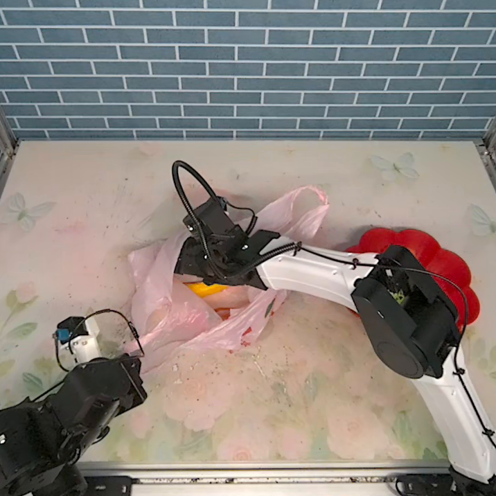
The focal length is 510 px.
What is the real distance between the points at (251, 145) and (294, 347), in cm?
50.7
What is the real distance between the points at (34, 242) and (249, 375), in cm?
52.0
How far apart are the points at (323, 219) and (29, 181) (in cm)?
69.8
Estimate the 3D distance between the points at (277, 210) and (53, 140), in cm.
65.3
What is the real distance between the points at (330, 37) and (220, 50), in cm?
22.8
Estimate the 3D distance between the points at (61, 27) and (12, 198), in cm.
38.6
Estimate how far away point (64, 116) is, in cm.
122.1
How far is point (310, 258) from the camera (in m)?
0.660
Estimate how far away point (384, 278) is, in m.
0.610
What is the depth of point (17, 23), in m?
1.025
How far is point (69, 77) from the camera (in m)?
1.131
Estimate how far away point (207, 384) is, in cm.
86.8
